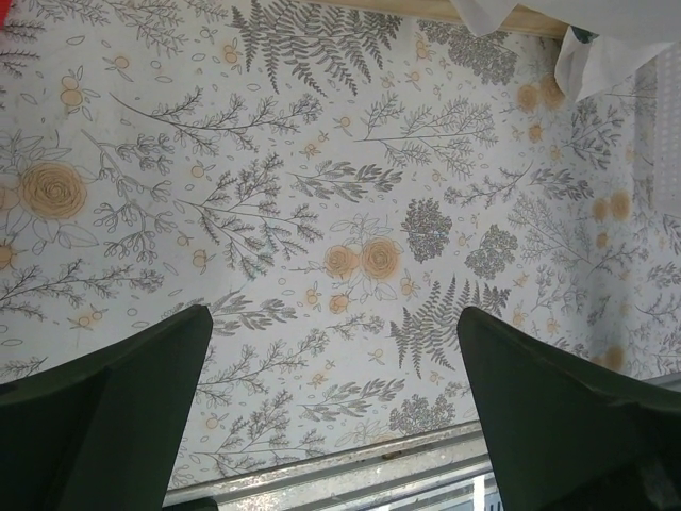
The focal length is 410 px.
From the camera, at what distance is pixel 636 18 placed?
0.899 ft

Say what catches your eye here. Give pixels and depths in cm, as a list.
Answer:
- floral table (335, 319): 37.5 cm

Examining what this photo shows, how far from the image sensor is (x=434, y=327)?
421 millimetres

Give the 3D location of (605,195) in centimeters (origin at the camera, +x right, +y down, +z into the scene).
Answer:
(33.2, -8.3, 51.7)

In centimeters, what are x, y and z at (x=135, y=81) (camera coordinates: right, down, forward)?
(-15.0, -13.0, 29.6)

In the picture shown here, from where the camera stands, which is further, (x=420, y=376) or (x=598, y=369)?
(x=420, y=376)

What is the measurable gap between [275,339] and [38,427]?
29.1cm

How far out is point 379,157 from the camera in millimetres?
382

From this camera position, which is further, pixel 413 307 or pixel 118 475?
pixel 413 307

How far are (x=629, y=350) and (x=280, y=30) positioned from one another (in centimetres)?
58.8

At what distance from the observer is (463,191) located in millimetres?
424

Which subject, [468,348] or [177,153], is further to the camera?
[177,153]

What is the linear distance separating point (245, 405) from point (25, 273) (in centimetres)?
18.8

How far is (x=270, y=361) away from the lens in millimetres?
353

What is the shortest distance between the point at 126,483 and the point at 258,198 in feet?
0.878

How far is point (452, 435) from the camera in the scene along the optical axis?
0.442m

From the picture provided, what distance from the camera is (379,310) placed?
1.291 feet

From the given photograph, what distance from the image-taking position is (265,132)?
33.7 cm
